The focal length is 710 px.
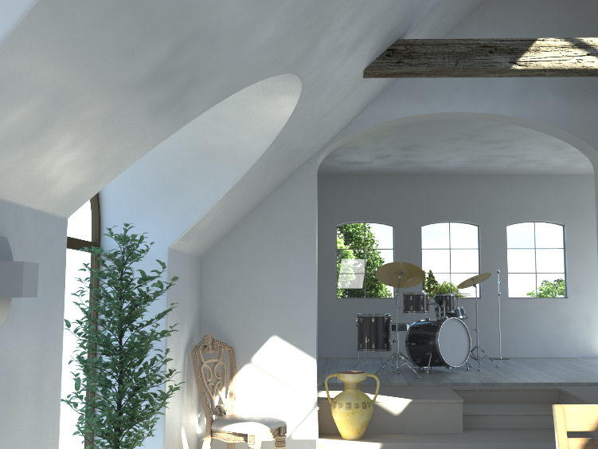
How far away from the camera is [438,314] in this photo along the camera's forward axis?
9.67 meters

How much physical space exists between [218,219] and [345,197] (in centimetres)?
606

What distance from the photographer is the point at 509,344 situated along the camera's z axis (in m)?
11.1

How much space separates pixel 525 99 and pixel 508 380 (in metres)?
3.41

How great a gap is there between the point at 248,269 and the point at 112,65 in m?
3.94

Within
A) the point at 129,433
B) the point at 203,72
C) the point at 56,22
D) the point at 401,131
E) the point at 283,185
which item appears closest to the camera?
the point at 56,22

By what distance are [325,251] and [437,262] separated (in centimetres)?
184

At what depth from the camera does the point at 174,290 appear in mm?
5320

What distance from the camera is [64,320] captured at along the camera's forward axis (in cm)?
424

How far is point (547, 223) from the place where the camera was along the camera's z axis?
11.3m

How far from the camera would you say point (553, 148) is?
937cm

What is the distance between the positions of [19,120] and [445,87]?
15.4ft

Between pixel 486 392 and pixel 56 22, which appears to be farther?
pixel 486 392

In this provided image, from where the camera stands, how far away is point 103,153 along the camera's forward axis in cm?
300

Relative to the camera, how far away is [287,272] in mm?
6258

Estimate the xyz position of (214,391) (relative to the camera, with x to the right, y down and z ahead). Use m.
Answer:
(-0.69, 1.37, 5.86)

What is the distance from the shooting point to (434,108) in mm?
6328

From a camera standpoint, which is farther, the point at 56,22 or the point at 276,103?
the point at 276,103

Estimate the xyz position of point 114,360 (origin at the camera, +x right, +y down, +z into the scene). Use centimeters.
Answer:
(-108, 79, 421)

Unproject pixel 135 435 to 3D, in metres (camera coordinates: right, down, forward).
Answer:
(-0.95, 1.23, 4.18)

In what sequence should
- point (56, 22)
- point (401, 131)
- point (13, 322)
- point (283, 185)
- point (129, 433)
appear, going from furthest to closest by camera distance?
point (401, 131) → point (283, 185) → point (129, 433) → point (13, 322) → point (56, 22)

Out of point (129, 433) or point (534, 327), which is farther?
point (534, 327)

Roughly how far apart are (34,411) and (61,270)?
618 mm
